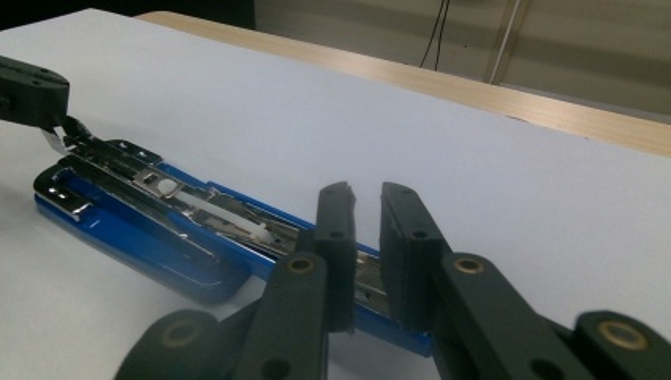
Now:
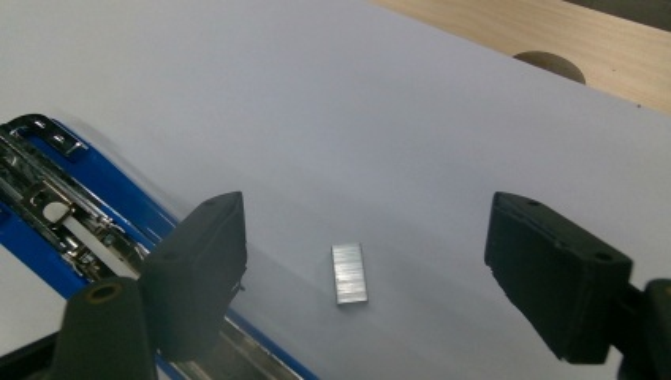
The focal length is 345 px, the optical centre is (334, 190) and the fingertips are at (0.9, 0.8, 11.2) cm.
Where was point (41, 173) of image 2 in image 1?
[146, 164]
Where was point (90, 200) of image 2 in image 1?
[190, 183]
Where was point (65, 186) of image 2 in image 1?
[169, 173]
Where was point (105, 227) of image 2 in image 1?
[215, 195]
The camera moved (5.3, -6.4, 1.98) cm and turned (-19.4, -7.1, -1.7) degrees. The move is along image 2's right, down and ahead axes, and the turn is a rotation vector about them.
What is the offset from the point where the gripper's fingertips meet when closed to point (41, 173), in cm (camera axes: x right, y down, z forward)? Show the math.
Same point in image 1: (146, 164)
Lens distortion: small
Corrected for the turn = (146, 164) rotated by (19.4, 7.1, 1.7) degrees = (187, 39)
Disparity in x = 187 - 41 = 146 px
Pixels from centre = 187 - 334 = -147 px
Depth = (focal length * move right - pixels from centre * move ahead) / disparity = (345 * 5.3 - (-147) * 1.98) / 146 = (1828.5 - (-291.06)) / 146 = 2119.56 / 146 = 14.5 cm
Right of the camera = (x - centre x) * depth / focal length = (41 - 334) * 14.5 / 345 = -12.3 cm
Down from the camera = (y - centre y) * depth / focal length = (173 - 190) * 14.5 / 345 = -0.7 cm
Offset = (right, down, depth) - fingertips = (-12.3, -0.7, 14.5) - (0.9, 0.8, 11.2) = (-13.2, -1.5, 3.3) cm
Between the fingers? no
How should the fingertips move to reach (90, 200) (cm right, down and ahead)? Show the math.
Same point in image 1: (190, 183)
Lens distortion: small
Corrected for the turn = (190, 183) rotated by (19.4, 7.1, 1.7) degrees = (232, 60)
Disparity in x = 232 - 90 = 142 px
Pixels from centre = 232 - 334 = -102 px
Depth = (focal length * move right - pixels from centre * move ahead) / disparity = (345 * 5.3 - (-102) * 1.98) / 142 = (1828.5 - (-201.96)) / 142 = 2030.46 / 142 = 14.3 cm
Right of the camera = (x - centre x) * depth / focal length = (90 - 334) * 14.3 / 345 = -10.1 cm
Down from the camera = (y - centre y) * depth / focal length = (200 - 190) * 14.3 / 345 = 0.4 cm
Offset = (right, down, depth) - fingertips = (-10.1, 0.4, 14.3) - (0.9, 0.8, 11.2) = (-11.0, -0.4, 3.1) cm
Between the fingers? no
